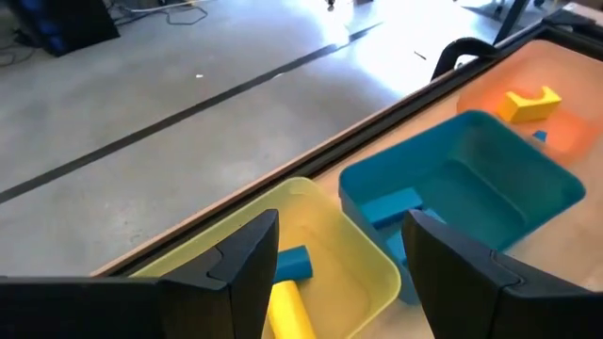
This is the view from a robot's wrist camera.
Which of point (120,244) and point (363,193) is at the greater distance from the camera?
Point (120,244)
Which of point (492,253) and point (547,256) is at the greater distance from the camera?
Point (547,256)
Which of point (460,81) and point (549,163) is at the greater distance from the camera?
Point (460,81)
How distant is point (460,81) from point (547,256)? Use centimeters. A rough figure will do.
26 centimeters
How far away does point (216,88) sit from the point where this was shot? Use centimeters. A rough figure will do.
181 centimeters
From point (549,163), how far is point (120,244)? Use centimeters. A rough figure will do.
137 centimeters
